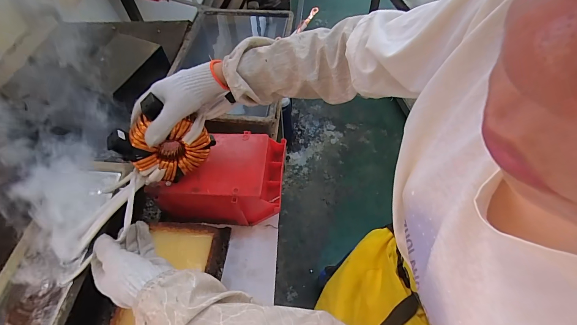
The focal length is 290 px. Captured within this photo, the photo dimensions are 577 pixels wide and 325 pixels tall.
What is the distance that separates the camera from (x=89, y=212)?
51.8cm

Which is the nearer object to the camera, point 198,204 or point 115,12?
point 198,204

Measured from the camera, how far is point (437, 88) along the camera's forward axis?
276 mm

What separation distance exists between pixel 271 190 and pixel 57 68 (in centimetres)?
51.6

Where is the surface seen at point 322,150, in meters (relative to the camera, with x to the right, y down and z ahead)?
(0.191, -0.070, 1.667)

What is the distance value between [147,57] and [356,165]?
1150 mm

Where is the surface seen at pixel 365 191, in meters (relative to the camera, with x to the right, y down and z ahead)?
(0.400, 0.153, 1.522)

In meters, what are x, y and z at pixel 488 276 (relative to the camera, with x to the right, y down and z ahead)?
(0.145, 0.083, 0.212)

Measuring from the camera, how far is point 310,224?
1426 millimetres

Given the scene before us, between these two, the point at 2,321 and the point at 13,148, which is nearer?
the point at 2,321

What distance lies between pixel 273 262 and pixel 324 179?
1.05 metres

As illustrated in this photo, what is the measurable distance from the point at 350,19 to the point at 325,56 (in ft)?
0.20

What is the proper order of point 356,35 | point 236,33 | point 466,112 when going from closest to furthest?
point 466,112 → point 356,35 → point 236,33

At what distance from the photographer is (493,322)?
0.642ft

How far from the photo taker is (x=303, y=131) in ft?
5.73

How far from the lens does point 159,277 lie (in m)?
0.34

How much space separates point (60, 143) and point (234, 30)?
600mm

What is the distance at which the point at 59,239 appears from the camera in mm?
475

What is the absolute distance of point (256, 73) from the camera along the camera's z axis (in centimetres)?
40.8

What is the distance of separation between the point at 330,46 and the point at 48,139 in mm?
563

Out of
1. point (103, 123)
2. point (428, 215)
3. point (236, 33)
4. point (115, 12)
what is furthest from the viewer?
point (115, 12)

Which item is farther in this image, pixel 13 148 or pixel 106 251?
pixel 13 148

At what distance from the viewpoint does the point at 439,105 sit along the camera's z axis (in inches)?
11.03
